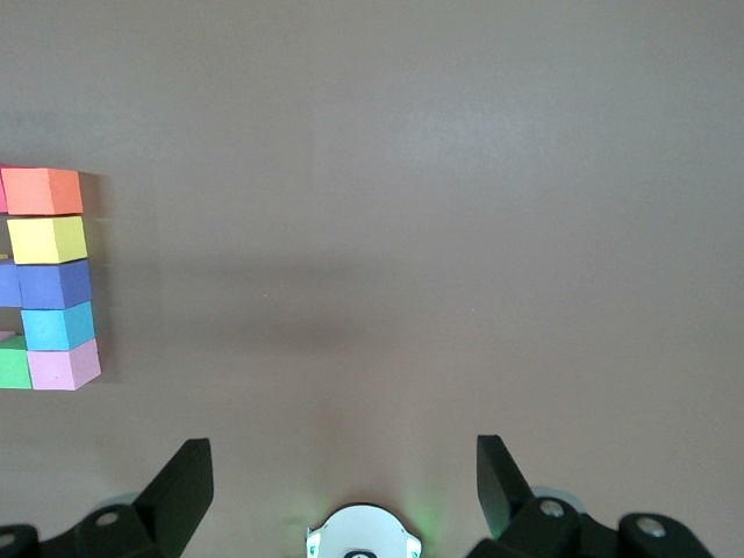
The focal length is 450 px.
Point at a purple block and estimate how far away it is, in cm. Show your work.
Position in the image: (68, 371)
Endpoints: (62, 351), (69, 390)
Size in pixels = √((69 − 62)² + (390 − 351)²) = 40 px
Actual size ≈ 5.9 cm
Distance = focal length × actual size ÷ size in pixels = 450 × 5.9 ÷ 40 = 66.4 cm
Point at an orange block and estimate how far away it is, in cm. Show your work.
Position in the image: (35, 191)
Endpoints: (41, 169), (41, 214)
Size in pixels = 214 − 169 = 45 px
Actual size ≈ 5.9 cm
Distance = focal length × actual size ÷ size in pixels = 450 × 5.9 ÷ 45 = 59.0 cm
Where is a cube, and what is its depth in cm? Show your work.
Position in the image: (50, 238)
Endpoints: (46, 217), (48, 263)
Size in pixels = √((48 − 46)² + (263 − 217)²) = 46 px
Actual size ≈ 6.1 cm
Distance = focal length × actual size ÷ size in pixels = 450 × 6.1 ÷ 46 = 59.7 cm
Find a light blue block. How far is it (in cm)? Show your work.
Position in the image: (52, 330)
Endpoints: (56, 310), (61, 349)
Size in pixels = √((61 − 56)² + (349 − 310)²) = 39 px
Actual size ≈ 5.7 cm
Distance = focal length × actual size ÷ size in pixels = 450 × 5.7 ÷ 39 = 65.8 cm
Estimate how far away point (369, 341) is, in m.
0.677
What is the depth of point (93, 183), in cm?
64.4
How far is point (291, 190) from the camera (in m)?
0.635
